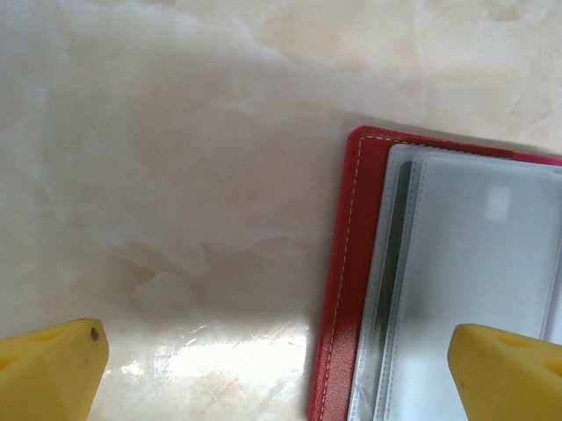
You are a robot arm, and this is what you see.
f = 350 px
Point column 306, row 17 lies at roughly 10cm from the camera.
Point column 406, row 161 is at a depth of 10cm.
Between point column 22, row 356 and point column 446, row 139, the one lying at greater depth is point column 446, row 139.
